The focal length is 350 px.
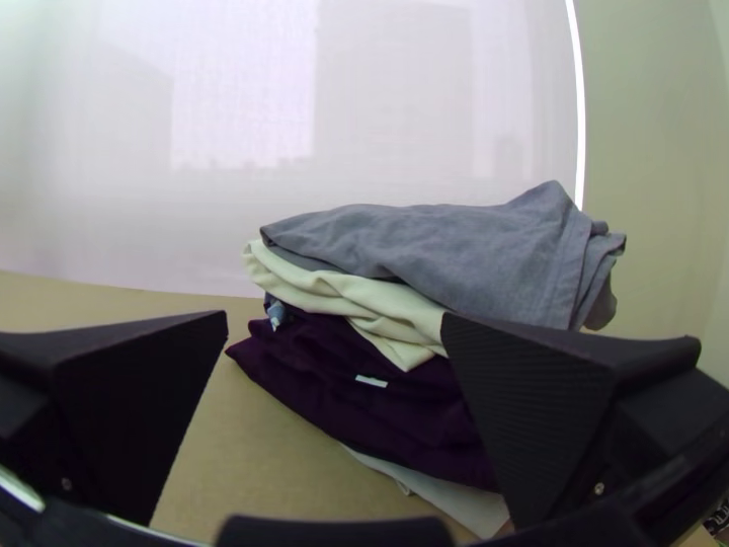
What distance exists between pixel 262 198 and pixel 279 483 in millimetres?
534

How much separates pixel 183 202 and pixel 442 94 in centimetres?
56.3

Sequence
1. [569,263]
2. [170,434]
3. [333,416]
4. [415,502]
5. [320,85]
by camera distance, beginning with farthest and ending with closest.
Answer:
[320,85]
[333,416]
[415,502]
[569,263]
[170,434]

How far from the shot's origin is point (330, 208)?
65.4 centimetres

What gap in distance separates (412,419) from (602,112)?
84.4 centimetres

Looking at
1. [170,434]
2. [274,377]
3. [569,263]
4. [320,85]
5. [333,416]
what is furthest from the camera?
[320,85]

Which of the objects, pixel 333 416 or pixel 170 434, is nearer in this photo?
pixel 170 434

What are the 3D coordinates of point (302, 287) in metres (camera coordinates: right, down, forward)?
(-0.052, 0.012, 0.287)

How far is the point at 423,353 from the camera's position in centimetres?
22.7

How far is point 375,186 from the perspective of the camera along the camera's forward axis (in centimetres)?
64.8

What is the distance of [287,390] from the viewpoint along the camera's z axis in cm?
29.9

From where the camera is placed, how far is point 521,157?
0.656 m

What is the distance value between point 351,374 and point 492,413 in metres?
0.192

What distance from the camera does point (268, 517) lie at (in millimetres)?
182

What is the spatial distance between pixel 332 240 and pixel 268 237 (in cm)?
7.6

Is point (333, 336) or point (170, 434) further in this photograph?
point (333, 336)

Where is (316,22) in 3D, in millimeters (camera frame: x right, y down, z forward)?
(-86, -483, 543)

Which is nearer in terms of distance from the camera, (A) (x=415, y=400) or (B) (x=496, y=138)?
(A) (x=415, y=400)

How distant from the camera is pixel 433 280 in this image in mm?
206

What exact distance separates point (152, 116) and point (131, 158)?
101 millimetres

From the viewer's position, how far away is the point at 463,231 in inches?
9.64

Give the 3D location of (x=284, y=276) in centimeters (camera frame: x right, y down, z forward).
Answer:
(-7.2, 0.3, 30.8)

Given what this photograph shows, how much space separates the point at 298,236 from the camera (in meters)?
0.316
